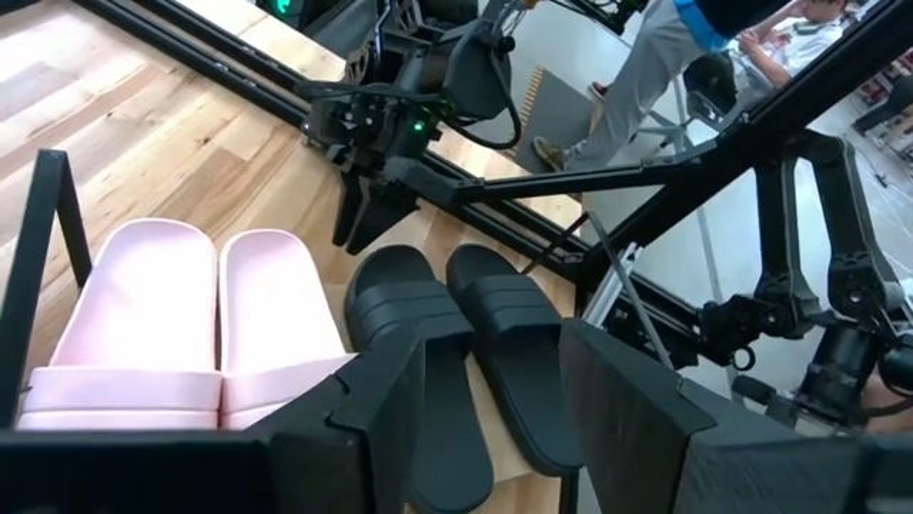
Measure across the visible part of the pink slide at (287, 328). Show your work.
Actual size ≈ 8.2 cm
Opposite edges: (222, 330), (336, 328)
Apparent size = √((336 - 222)² + (330 - 328)²) = 114 px
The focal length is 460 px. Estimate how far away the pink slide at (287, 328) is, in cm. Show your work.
Distance from the camera = focal length × actual size / apparent size = 460 × 8.2 / 114 = 33.1 cm
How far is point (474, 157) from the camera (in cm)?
72.0
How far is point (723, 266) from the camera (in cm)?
271.0
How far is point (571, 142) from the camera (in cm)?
266.6
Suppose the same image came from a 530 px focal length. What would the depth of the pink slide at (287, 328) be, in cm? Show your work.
Distance from the camera = focal length × actual size / apparent size = 530 × 8.2 / 114 = 38.1 cm
